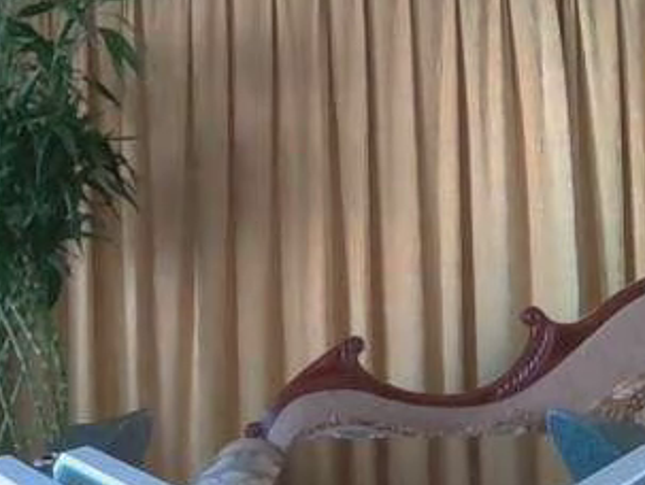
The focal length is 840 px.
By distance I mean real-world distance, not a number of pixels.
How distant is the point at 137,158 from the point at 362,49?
3.150ft

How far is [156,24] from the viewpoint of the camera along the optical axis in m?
3.23

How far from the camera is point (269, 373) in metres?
3.17

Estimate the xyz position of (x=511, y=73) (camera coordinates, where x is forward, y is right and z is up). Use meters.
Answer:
(3.178, 0.715, 0.642)

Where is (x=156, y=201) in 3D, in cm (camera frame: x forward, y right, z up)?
(321.0, -63.9, 16.0)

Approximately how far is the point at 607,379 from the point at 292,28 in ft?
5.64

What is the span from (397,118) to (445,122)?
0.18m

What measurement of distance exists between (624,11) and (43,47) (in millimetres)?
2129

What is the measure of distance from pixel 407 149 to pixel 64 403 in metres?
1.52

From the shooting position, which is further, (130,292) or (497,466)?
(130,292)

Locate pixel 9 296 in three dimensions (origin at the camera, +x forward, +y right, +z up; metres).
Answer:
(2.484, -0.935, -0.162)

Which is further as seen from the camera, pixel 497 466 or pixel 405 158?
pixel 405 158

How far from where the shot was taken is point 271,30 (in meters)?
3.22

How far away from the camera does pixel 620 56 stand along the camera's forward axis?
3197 mm

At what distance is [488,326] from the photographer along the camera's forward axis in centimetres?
312.8

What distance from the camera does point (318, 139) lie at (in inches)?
125.86

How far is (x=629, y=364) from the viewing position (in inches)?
98.28

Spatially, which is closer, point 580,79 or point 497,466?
point 497,466

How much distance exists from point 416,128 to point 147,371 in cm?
137.3

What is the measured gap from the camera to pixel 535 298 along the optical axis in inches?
122.01

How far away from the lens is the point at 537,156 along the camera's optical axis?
3.14 metres
